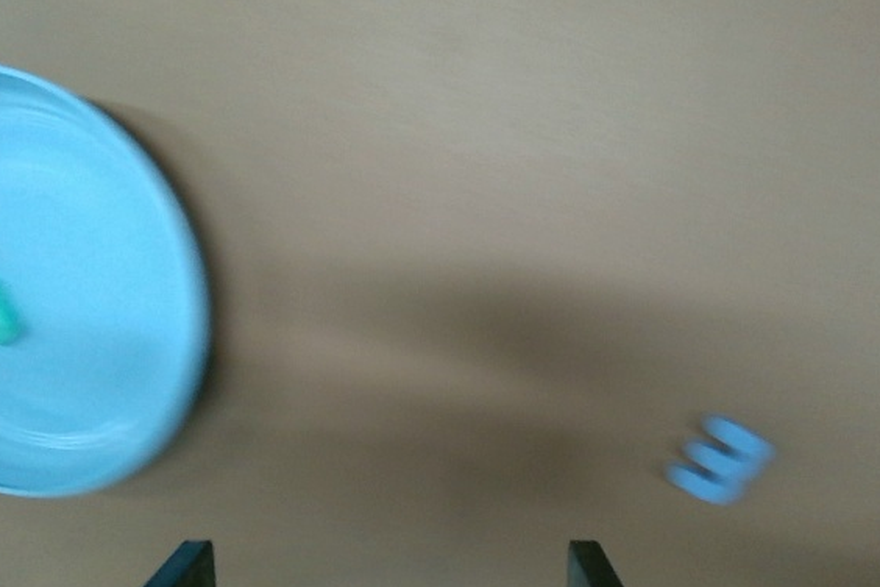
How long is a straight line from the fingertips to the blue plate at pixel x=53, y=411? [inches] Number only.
8.9

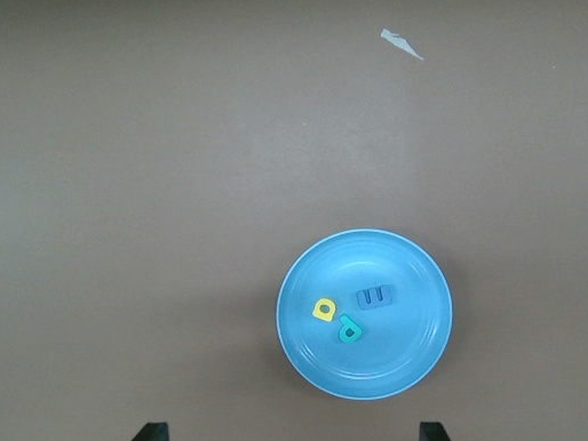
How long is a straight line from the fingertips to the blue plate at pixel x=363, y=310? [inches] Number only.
14.0

